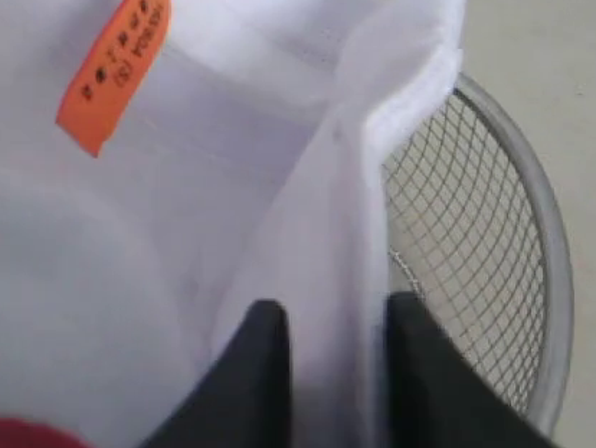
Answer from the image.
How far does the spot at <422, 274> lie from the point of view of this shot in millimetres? About 267 millimeters.
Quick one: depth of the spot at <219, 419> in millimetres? Approximately 83 millimeters.
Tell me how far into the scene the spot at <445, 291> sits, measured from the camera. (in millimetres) I'd estimate 261 millimeters.
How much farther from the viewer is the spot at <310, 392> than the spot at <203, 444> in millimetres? Roughly 32 millimeters.
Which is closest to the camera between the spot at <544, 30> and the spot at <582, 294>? The spot at <582, 294> is nearer.
